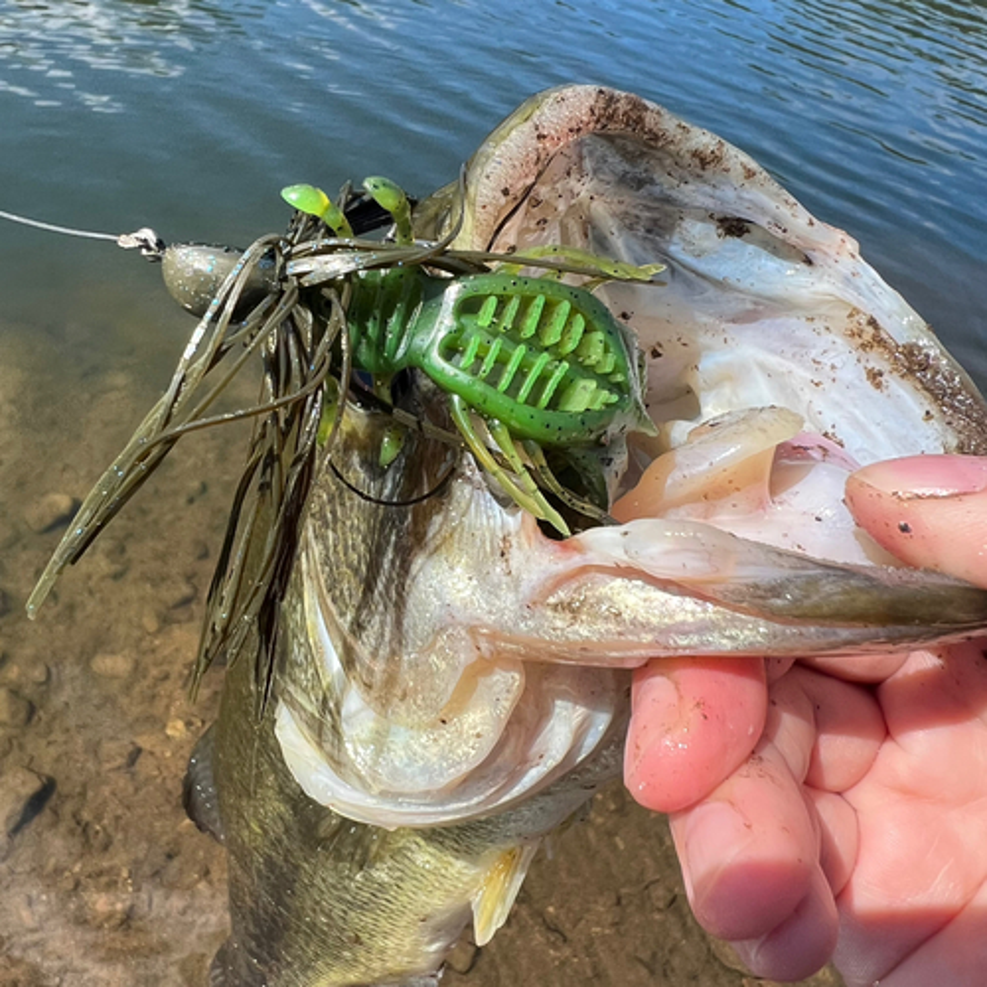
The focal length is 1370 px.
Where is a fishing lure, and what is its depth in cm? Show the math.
Location: (354, 338)
Edge pixels: (28, 605), (656, 267)
Size in pixels = sqrt((656 - 28)**2 + (605 - 267)**2) = 713 px
Actual size ~ 9.5 cm
Distance from the camera = focal length * actual size / size in pixels = 1370 * 9.5 / 713 = 18.3 cm
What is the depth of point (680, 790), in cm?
19.9
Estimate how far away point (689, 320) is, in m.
0.228
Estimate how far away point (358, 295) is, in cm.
18.5
